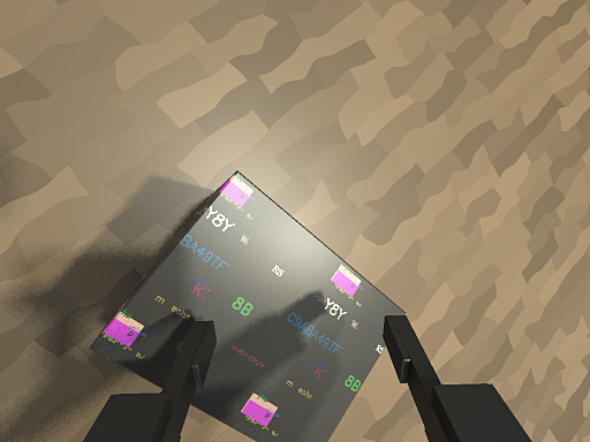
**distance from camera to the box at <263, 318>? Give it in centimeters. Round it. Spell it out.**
thirteen centimetres

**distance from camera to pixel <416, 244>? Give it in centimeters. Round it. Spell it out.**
twenty-eight centimetres

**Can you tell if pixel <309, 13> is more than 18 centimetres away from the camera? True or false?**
true

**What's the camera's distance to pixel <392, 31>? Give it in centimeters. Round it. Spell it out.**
twenty-seven centimetres

